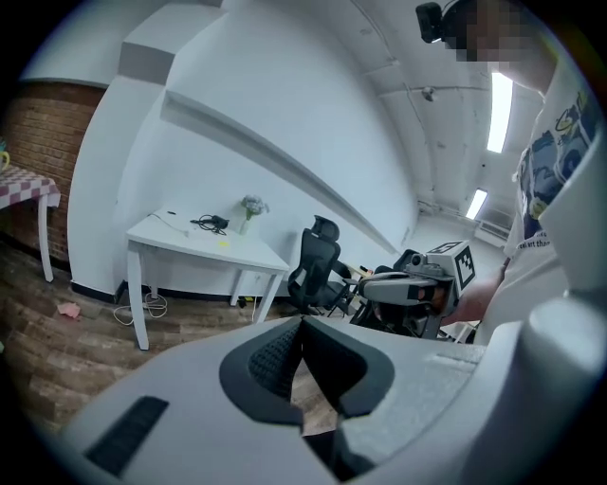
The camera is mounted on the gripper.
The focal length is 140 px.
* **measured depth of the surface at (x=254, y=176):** 1.138 m
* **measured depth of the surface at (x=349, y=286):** 1.395 m
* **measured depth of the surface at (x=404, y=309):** 0.182 m
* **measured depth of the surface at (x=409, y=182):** 2.875 m
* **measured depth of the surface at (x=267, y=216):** 1.337 m
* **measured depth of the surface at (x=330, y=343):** 0.075 m
